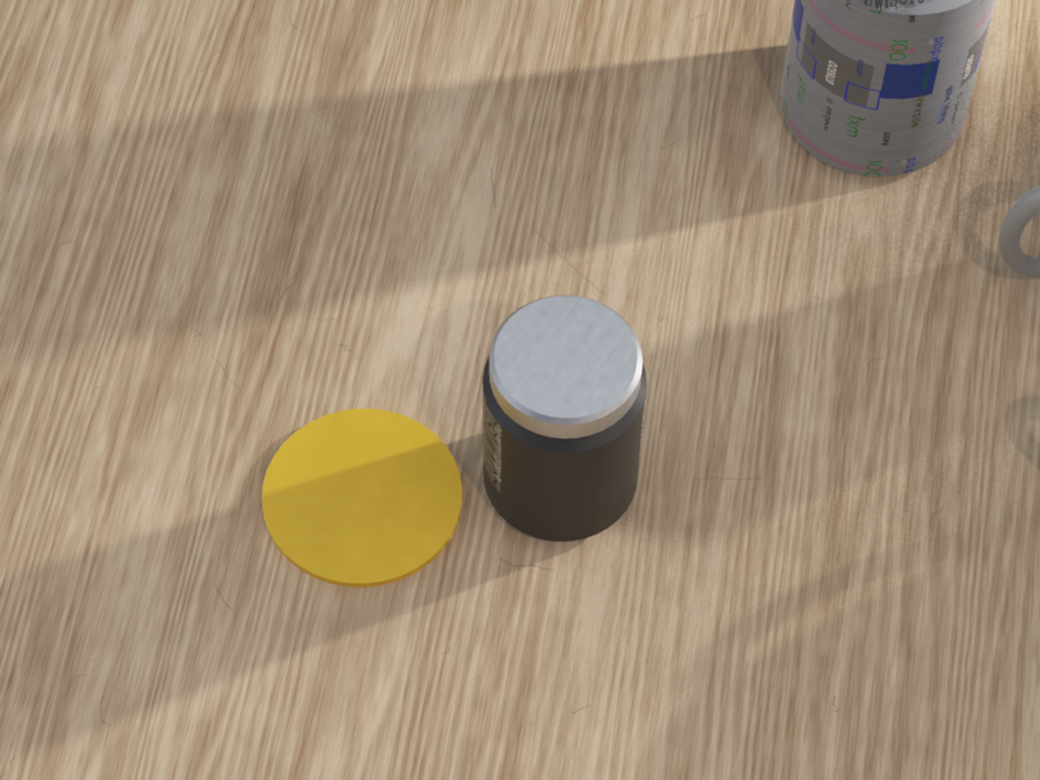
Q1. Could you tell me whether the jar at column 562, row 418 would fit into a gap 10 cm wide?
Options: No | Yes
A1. Yes

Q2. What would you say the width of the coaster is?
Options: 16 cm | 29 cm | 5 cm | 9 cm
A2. 9 cm

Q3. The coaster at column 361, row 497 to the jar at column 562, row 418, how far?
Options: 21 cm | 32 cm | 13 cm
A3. 13 cm

